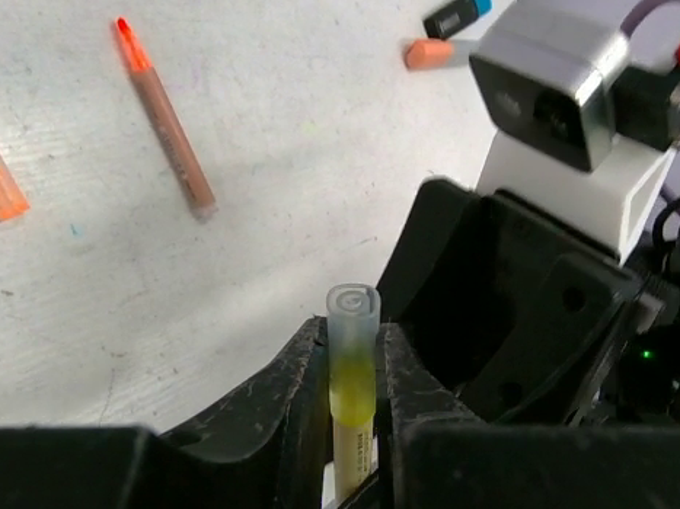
depth of the point at (77, 269) (cm)	27.5
depth of the point at (171, 21) (cm)	31.8
farther object (the point at (270, 122) | the point at (491, 189))	point at (270, 122)
deeper object, the point at (10, 21) vs the point at (160, 277)	point at (160, 277)
the point at (10, 21)–the point at (270, 122) distance (cm)	14.6
